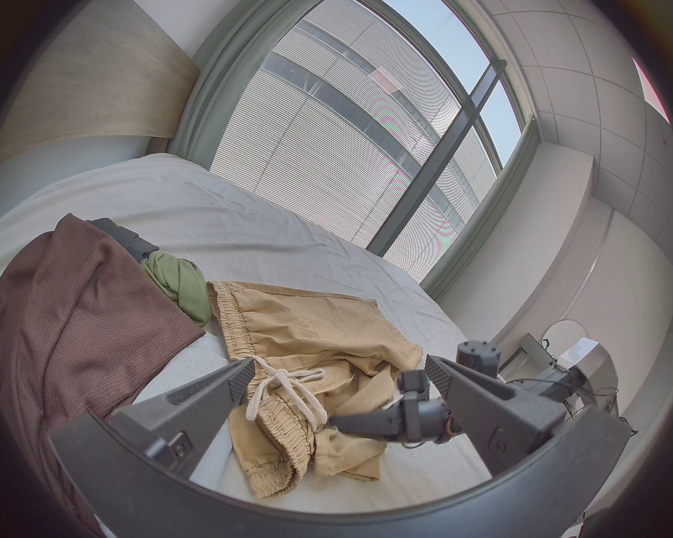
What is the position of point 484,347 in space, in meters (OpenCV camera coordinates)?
(0.178, 0.095, 0.169)

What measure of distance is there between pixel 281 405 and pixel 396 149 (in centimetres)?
155.1

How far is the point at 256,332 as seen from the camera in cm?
20.4

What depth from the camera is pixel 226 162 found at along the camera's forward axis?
86.8cm

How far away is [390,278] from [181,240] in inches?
38.15

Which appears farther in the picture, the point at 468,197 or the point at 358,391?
the point at 468,197

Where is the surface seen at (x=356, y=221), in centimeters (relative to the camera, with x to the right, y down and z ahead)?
(16.2, -37.6, 140.2)

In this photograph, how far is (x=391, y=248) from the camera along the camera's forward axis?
1.524m

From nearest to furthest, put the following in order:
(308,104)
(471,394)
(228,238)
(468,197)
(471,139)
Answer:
(471,394), (228,238), (308,104), (471,139), (468,197)

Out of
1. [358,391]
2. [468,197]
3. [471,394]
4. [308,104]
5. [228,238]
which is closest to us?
[471,394]

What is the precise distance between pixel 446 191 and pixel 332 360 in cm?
175.7

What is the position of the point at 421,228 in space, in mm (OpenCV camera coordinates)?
(775, -365, 1532)

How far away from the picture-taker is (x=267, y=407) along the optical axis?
0.442ft

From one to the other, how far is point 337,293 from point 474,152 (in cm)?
200.3

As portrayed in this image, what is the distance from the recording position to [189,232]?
0.329 metres

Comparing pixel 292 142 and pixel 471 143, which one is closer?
pixel 292 142

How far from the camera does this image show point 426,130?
1.155 m

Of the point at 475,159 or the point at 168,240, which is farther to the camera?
the point at 475,159

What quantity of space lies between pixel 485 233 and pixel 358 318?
2.086m

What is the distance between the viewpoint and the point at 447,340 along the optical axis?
696 mm

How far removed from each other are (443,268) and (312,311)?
1.767 metres

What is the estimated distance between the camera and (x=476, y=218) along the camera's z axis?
60.14 inches

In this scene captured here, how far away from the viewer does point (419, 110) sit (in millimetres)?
1046
